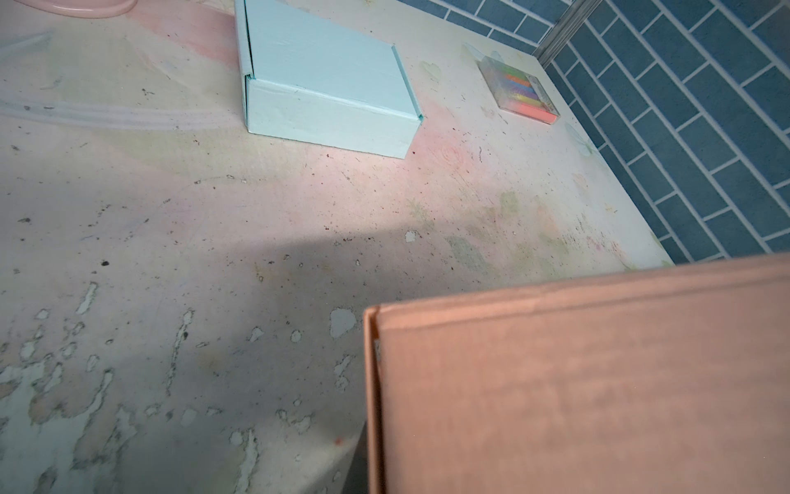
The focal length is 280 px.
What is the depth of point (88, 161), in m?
0.170
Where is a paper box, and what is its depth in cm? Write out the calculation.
Position in the image: (327, 91)
Edges: (239, 62), (413, 92)
Span in pixels = √((413 - 239)² + (92 - 62)²) = 177 px
True span ≈ 15.3 cm
Distance = focal length · true span / span in pixels = 280 · 15.3 / 177 = 24.2 cm
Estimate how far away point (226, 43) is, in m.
0.256
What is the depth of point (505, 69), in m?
0.484
